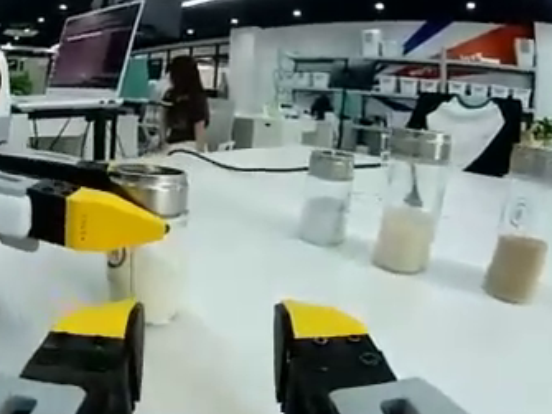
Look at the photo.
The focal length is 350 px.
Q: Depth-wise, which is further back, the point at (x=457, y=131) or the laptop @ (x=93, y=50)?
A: The point at (x=457, y=131)
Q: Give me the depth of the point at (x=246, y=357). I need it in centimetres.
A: 18 cm
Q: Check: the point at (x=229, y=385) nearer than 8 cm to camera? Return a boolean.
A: False
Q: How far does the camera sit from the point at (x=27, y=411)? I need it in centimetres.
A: 5 cm
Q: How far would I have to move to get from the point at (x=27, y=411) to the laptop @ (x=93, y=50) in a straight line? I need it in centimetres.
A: 86 cm
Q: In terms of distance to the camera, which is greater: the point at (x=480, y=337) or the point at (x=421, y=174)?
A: The point at (x=421, y=174)
